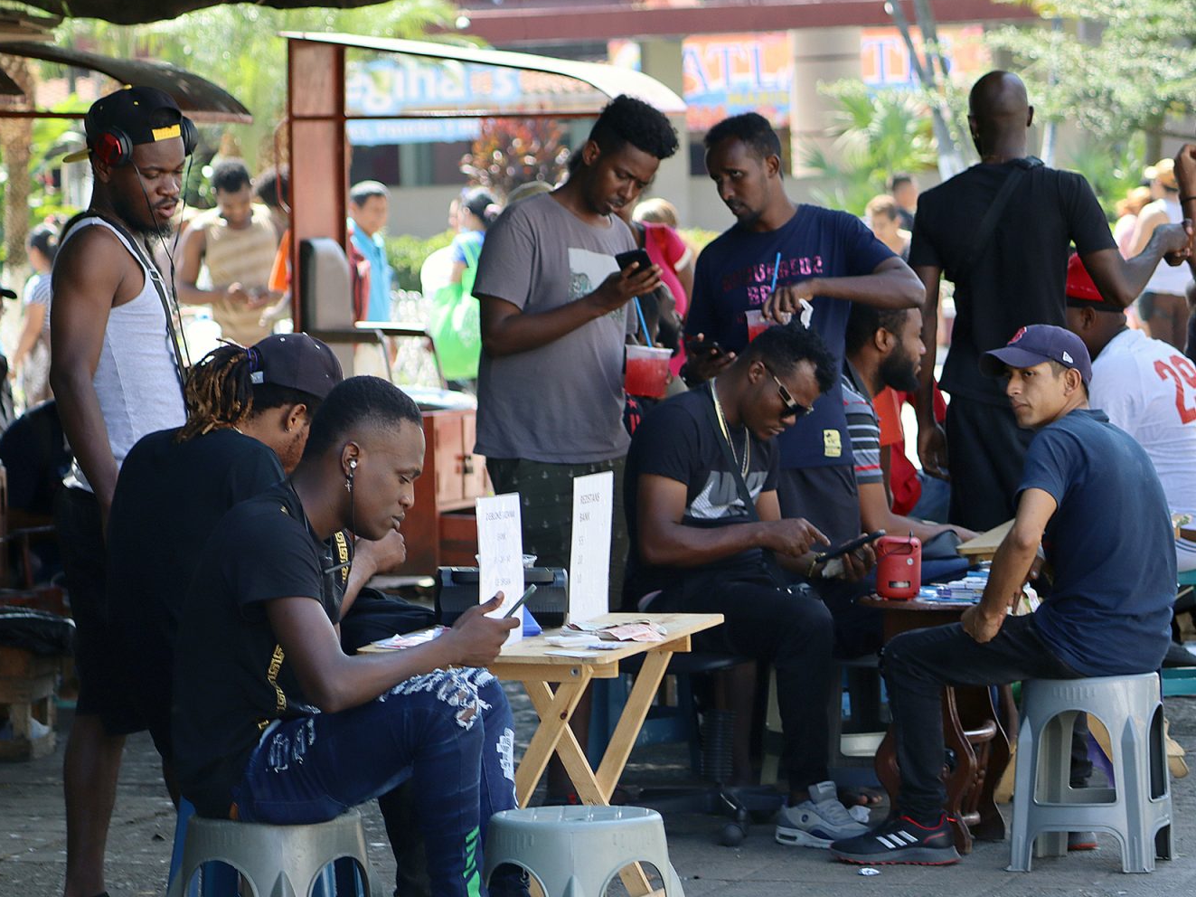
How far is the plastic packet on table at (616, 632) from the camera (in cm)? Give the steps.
Edges: (565, 630), (667, 631)
Real span across the view ≈ 24.4 cm
Apparent span = sqrt((667 - 565)^2 + (631 - 630)^2) = 102 px
Focal length ≈ 3680 px
Distance from the camera = focal length * real span / apparent span = 3680 * 24.4 / 102 = 880.3 cm
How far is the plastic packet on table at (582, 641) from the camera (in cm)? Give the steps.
Edges: (546, 641), (629, 641)
Real span across the view ≈ 19.0 cm
Apparent span = 629 - 546 = 83 px
Distance from the camera = focal length * real span / apparent span = 3680 * 19.0 / 83 = 842.4 cm
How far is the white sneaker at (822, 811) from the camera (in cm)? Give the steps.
Edges: (781, 844), (863, 807)
Real span across the view ≈ 24.4 cm
Apparent span = sqrt((863 - 781)^2 + (844 - 807)^2) = 90 px
Distance from the camera = focal length * real span / apparent span = 3680 * 24.4 / 90 = 997.7 cm
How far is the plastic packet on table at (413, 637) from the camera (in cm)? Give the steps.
Edges: (369, 645), (447, 628)
Real span across the view ≈ 17.3 cm
Apparent span = sqrt((447 - 369)^2 + (645 - 628)^2) = 80 px
Distance from the camera = focal length * real span / apparent span = 3680 * 17.3 / 80 = 795.8 cm
